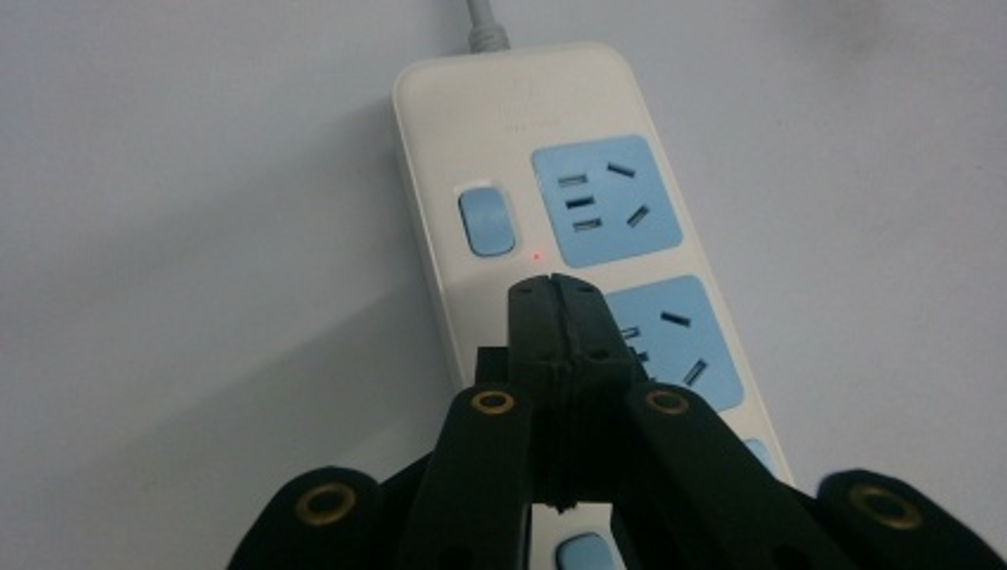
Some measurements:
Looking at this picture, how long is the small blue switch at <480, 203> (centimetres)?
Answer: 1.8 centimeters end to end.
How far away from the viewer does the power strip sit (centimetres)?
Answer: About 13.2 centimeters.
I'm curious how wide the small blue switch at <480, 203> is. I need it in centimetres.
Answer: Something like 1.1 centimeters.
